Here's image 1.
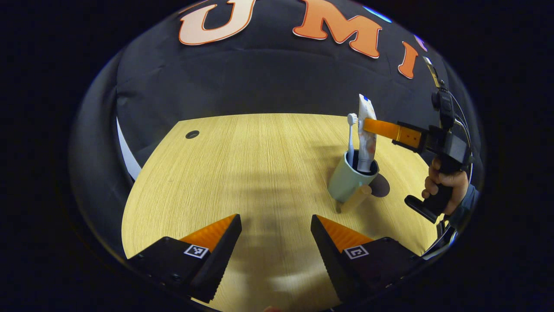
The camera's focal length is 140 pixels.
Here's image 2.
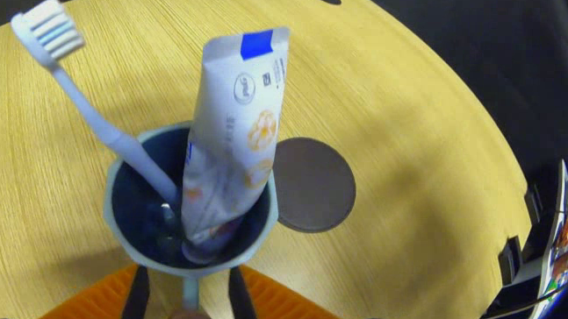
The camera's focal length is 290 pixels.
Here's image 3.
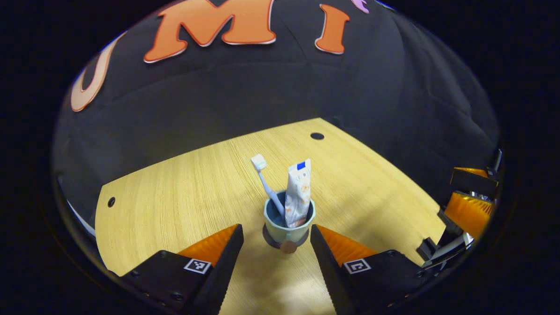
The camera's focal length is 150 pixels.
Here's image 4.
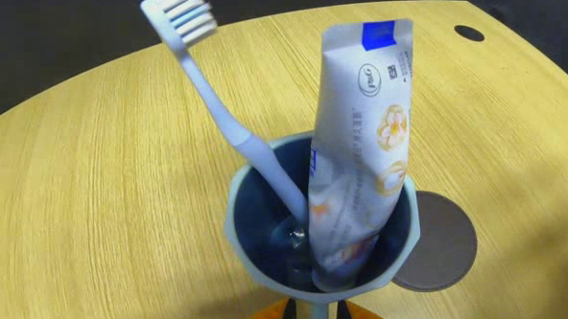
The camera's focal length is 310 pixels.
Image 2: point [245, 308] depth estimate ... 101 mm
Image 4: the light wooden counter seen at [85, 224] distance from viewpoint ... 230 mm
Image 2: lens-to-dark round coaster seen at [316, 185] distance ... 260 mm
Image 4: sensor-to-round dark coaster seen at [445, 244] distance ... 206 mm
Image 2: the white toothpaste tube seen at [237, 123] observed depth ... 94 mm
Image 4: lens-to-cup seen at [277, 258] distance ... 163 mm
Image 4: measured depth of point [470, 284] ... 186 mm
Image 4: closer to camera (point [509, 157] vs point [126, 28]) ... point [509, 157]
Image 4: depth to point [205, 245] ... 217 mm
